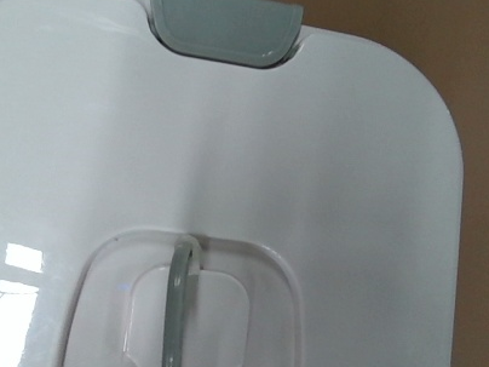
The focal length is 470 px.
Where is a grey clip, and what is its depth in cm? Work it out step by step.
Pixel: (208, 23)
Edge pixels: (151, 12), (294, 40)
Size in pixels = sqrt((294 - 151)^2 + (40 - 12)^2) = 146 px
Actual size: about 6.0 cm
Distance = focal length * actual size / size in pixels = 470 * 6.0 / 146 = 19.3 cm
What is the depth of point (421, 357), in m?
0.19
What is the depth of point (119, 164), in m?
0.20
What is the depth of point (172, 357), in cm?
16.5
